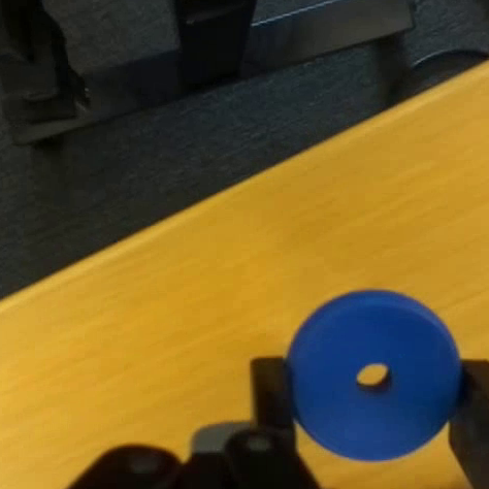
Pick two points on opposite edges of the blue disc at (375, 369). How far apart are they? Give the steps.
Physical span ≈ 3.7 cm
Endpoints: (367, 290), (385, 460)
Span in the image = √((385 − 367)² + (460 − 290)²) = 171 px
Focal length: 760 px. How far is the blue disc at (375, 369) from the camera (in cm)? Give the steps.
Depth = focal length × physical span / span in the image = 760 × 3.7 / 171 = 16.4 cm
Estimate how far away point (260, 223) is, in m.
0.204
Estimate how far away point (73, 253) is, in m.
1.200
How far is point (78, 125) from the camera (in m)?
1.138
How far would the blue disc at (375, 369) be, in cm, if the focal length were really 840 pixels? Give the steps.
Depth = focal length × physical span / span in the image = 840 × 3.7 / 171 = 18.2 cm
